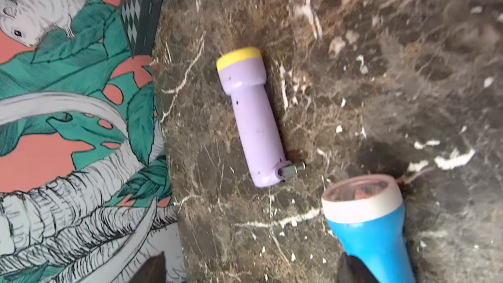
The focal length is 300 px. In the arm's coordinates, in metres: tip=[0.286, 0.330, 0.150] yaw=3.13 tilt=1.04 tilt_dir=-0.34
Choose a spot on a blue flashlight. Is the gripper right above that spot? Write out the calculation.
Blue flashlight: at (373, 240)
Going straight down, the gripper lands at: (458, 174)
Error right in the picture ≈ -0.023 m
Error up in the picture ≈ -0.037 m
Picture right, in the arm's axes = (cos(yaw), sin(yaw)) = (cos(3.13), sin(3.13)) = (-1.000, 0.012)
Picture up, in the arm's axes = (-sin(yaw), cos(yaw)) = (-0.012, -1.000)
Move = error right * picture right + error up * picture up = -0.023 * (-1.000, 0.012) + (-0.037) * (-0.012, -1.000) = (0.023, 0.037) m
New position = tip + move = (0.286, 0.330) + (0.023, 0.037) = (0.309, 0.367) m
Distance to move = sqrt(0.023^2 + 0.037^2) = 0.044 m
Lined up (within 0.02 m)? 0.044 >= 0.02, so no
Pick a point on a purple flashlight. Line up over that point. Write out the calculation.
Purple flashlight: at (250, 120)
Going straight down, the gripper lands at: (458, 174)
Error right in the picture ≈ -0.157 m
Error up in the picture ≈ -0.001 m
Picture right, in the arm's axes = (cos(yaw), sin(yaw)) = (cos(3.13), sin(3.13)) = (-1.000, 0.012)
Picture up, in the arm's axes = (-sin(yaw), cos(yaw)) = (-0.012, -1.000)
Move = error right * picture right + error up * picture up = -0.157 * (-1.000, 0.012) + (-0.001) * (-0.012, -1.000) = (0.157, -0.001) m
New position = tip + move = (0.286, 0.330) + (0.157, -0.001) = (0.443, 0.329) m
Distance to move = sqrt(0.157^2 + (-0.001)^2) = 0.157 m
Lined up before the move (within 0.02 m)? 0.157 >= 0.02, so no
